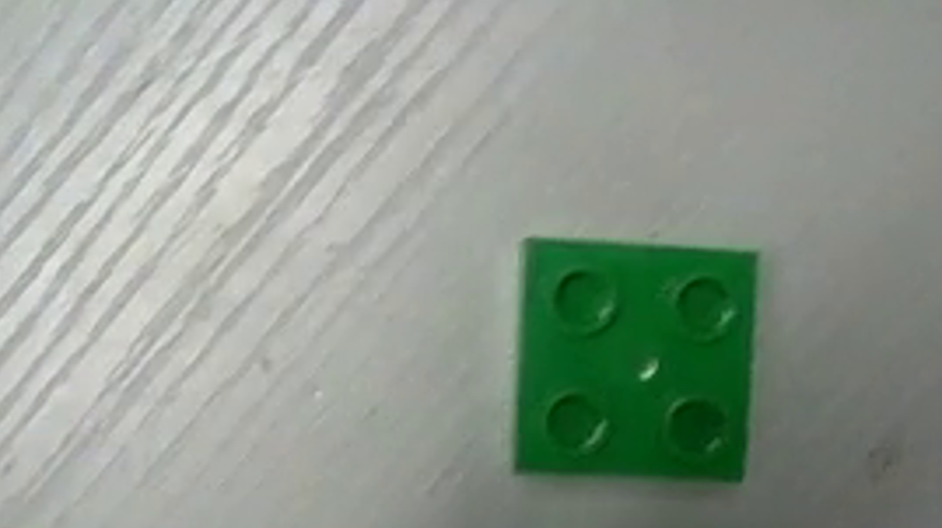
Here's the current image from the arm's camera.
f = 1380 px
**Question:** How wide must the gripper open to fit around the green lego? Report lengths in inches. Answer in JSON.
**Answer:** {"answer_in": 1.2}

